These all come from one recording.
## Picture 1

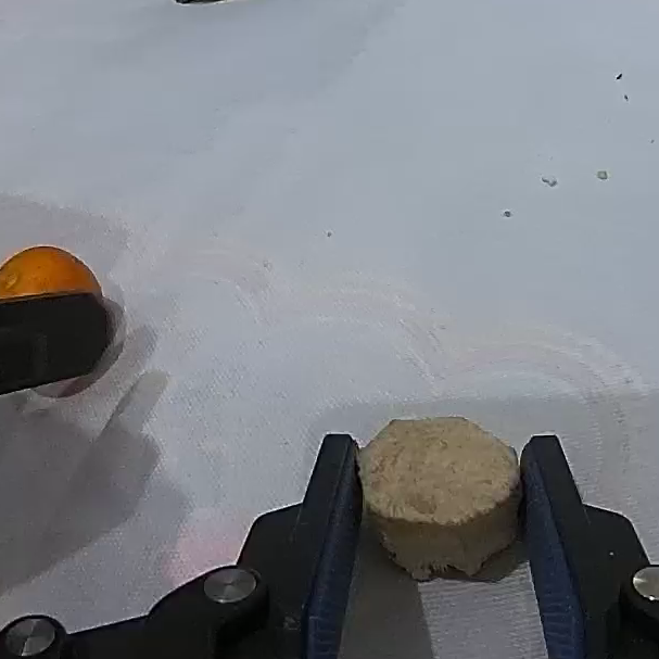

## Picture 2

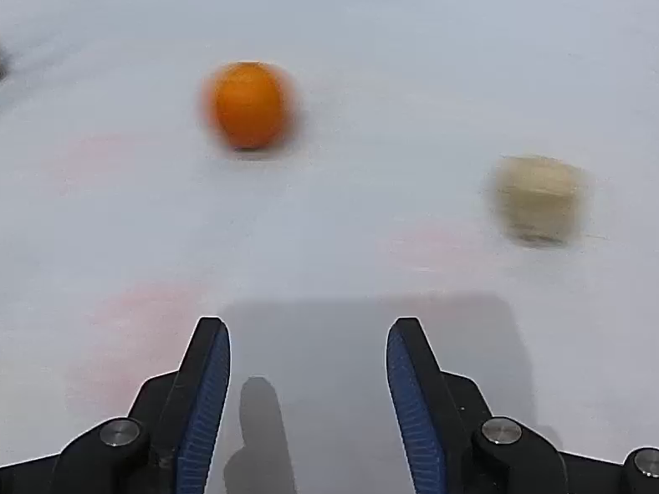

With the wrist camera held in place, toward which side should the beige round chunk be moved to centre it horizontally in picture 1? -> left
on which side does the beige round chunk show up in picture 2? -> right
